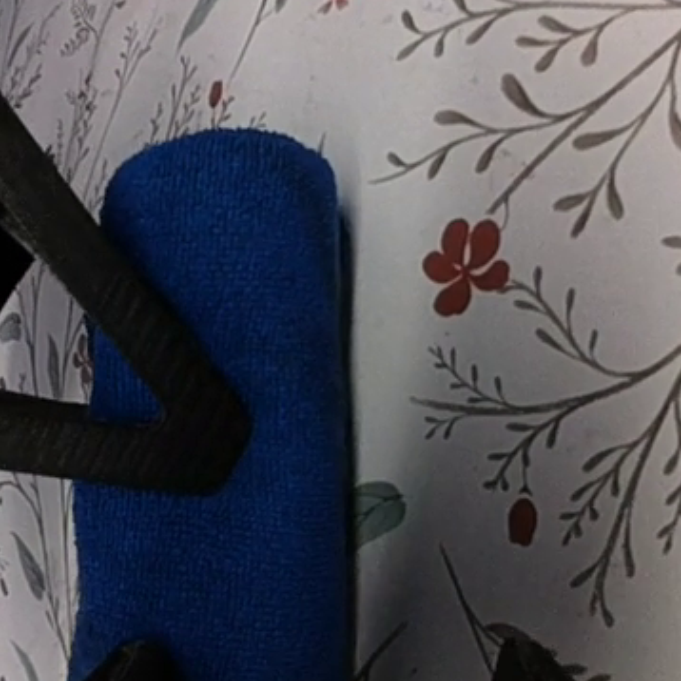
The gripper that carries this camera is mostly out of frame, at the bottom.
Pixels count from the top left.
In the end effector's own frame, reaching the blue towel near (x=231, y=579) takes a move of 0.016 m left, 0.008 m up and 0.014 m forward.
